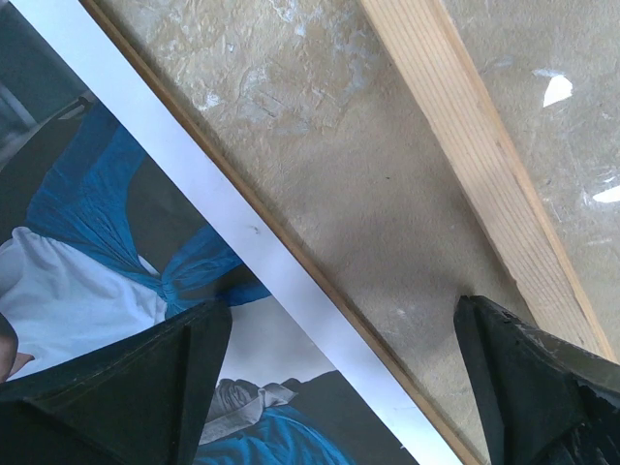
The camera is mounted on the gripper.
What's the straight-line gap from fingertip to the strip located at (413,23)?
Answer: 9.2 centimeters
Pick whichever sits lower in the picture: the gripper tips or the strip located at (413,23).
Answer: the gripper tips
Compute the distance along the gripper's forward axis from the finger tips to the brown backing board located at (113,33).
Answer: 4.4 centimeters
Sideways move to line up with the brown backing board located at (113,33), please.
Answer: 6.6 centimeters to the left
